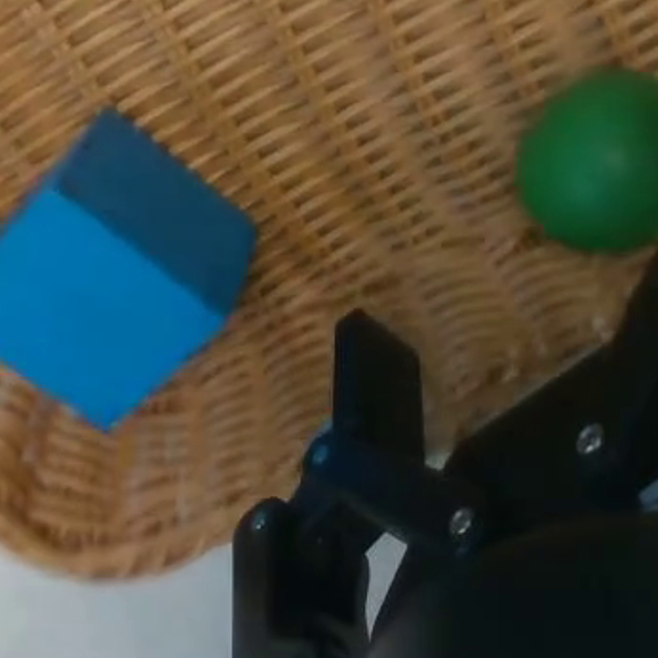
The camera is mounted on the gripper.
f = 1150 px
1. Looking at the picture, what's the actual width of the cube?
approx. 2.0 inches
2. Between the cube at <115, 274> and the basket at <343, 52>, how far is it?
approx. 3.2 inches
